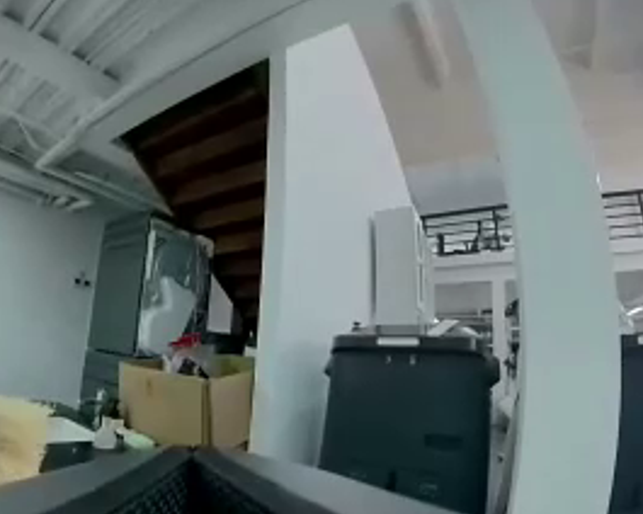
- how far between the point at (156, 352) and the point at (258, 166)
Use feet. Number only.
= 4.6
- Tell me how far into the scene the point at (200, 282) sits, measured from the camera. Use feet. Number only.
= 7.2
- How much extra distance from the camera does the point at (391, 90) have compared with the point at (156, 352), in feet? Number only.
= 8.6
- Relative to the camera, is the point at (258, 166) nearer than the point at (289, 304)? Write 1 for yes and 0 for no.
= 0
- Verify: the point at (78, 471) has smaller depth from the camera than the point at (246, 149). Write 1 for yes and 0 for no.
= 1
